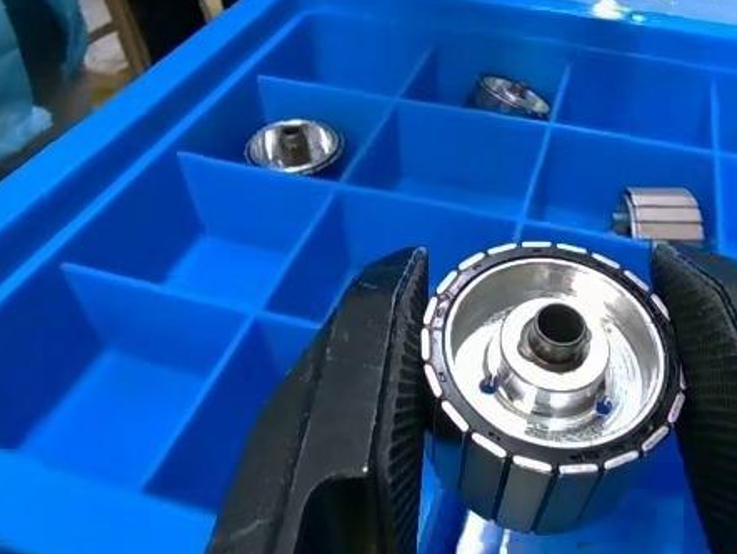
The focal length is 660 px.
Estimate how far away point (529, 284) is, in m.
0.093
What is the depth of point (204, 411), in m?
0.131
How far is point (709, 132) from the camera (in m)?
0.214
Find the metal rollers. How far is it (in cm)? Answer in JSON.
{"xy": [549, 382], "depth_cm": 7.7}
